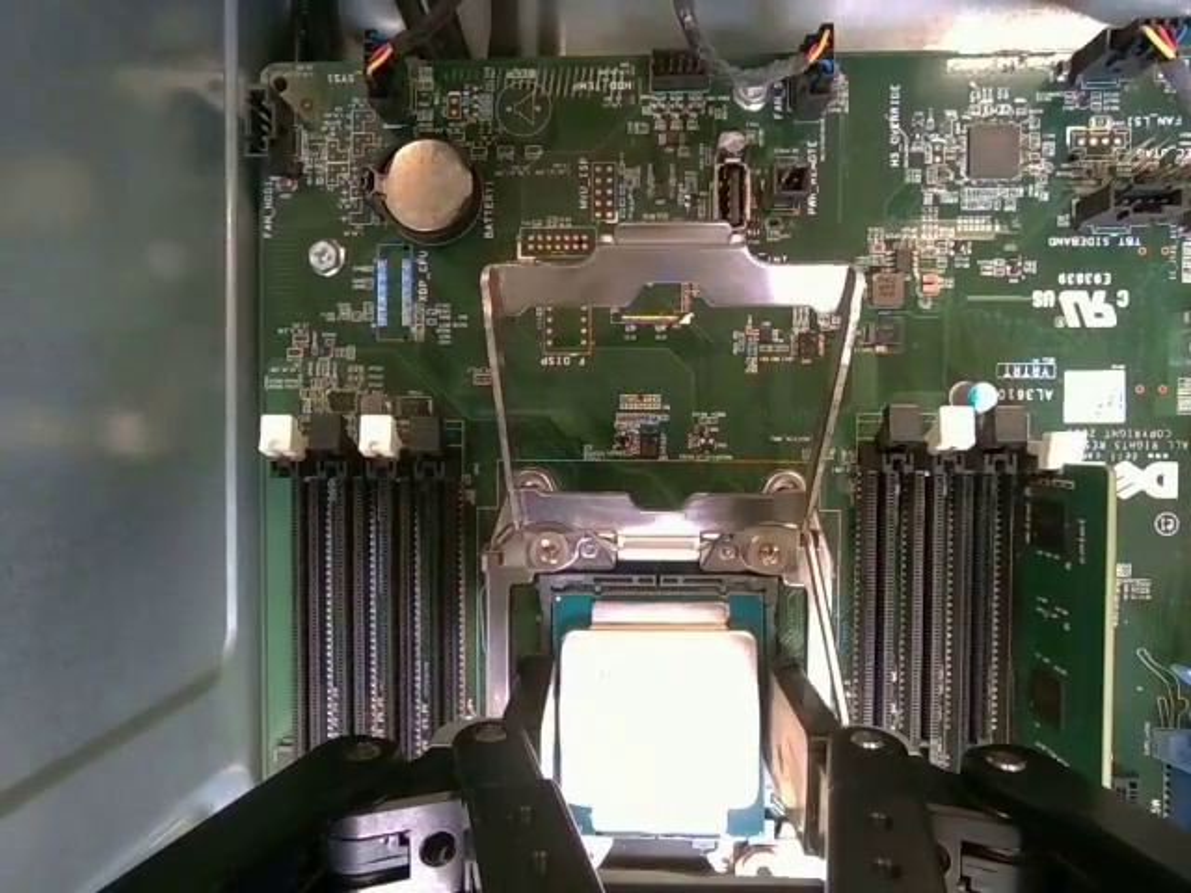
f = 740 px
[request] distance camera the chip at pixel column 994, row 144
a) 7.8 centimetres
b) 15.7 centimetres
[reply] b
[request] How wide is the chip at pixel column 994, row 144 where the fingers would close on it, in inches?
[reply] 0.4 inches
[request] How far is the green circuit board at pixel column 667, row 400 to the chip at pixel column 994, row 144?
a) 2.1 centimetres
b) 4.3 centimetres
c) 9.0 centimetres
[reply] c
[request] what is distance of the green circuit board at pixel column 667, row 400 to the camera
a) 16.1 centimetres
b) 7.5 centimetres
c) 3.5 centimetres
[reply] a
